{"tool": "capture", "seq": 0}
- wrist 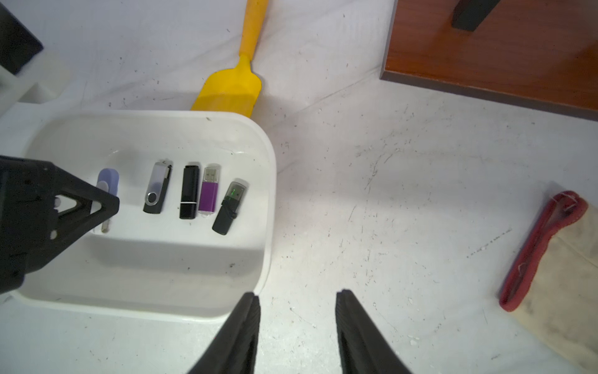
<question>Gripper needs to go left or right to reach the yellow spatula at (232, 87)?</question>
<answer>Left, no doubt.</answer>
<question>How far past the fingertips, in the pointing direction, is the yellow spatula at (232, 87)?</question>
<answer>Still 210 mm.</answer>
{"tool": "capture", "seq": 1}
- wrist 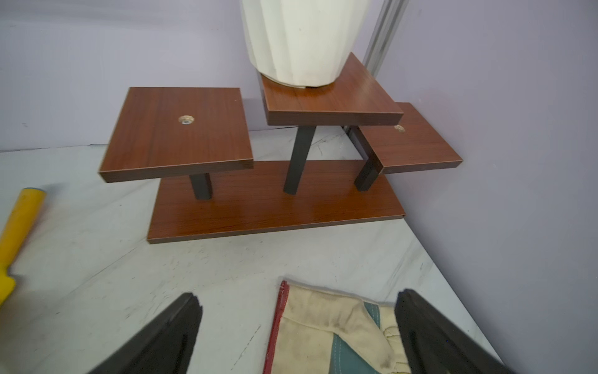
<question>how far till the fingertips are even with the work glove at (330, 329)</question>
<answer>I'd say 114 mm.</answer>
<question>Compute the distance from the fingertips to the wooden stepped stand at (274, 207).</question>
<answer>302 mm, roughly.</answer>
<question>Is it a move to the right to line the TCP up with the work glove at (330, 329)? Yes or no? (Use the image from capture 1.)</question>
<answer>Yes.</answer>
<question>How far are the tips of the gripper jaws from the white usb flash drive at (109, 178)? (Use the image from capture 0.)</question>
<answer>237 mm away.</answer>
